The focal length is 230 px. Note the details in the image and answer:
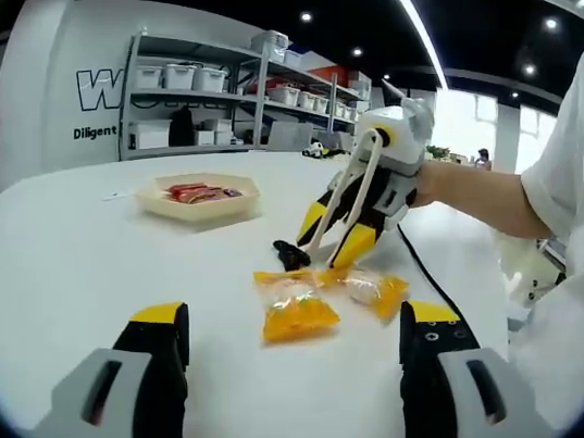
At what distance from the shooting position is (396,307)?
0.17 metres

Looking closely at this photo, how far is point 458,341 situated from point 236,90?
304.5 centimetres

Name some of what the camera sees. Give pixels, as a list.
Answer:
- beige hexagonal tray (198, 202)

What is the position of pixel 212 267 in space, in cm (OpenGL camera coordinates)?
(-7.5, -4.7, -20.6)

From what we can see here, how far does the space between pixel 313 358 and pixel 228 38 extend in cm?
330.4

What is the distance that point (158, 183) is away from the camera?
14.96 inches

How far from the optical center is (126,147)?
5.012 ft

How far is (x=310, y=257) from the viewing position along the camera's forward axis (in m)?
0.24

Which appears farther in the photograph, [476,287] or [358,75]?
[358,75]

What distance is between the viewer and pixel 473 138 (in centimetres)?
316.5

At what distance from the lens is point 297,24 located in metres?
2.67

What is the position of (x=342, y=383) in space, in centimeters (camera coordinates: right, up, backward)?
(2.9, -9.6, -10.6)

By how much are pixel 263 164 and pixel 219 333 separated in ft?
2.53

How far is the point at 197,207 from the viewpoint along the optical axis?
27.5 cm

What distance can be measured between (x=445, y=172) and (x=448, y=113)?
4798 mm

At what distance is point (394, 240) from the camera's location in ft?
0.98

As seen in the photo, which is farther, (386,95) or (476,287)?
(386,95)

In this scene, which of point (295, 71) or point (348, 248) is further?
point (295, 71)
